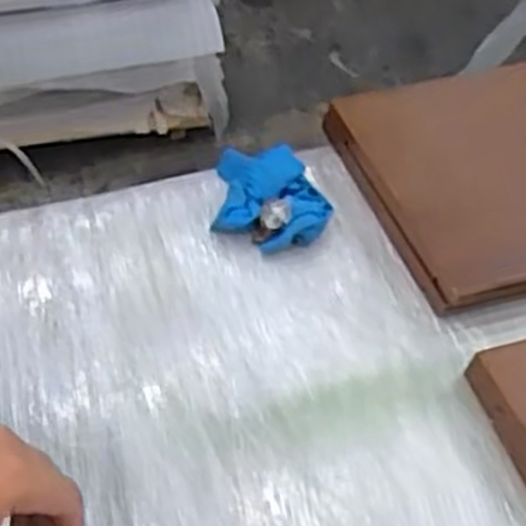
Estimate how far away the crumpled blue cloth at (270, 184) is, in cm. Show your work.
Edge pixels: (217, 212), (332, 212)
True size ~ 14.0 cm
Apparent size = 332 - 217 = 115 px
Focal length ~ 930 px
Depth = focal length * true size / apparent size = 930 * 14.0 / 115 = 113.2 cm
